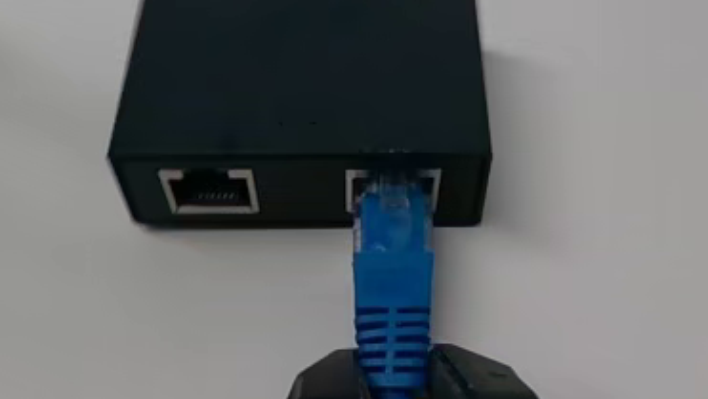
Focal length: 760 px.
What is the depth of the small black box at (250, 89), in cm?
11.6
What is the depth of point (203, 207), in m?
0.119
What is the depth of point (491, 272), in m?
0.121
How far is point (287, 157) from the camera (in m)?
0.109
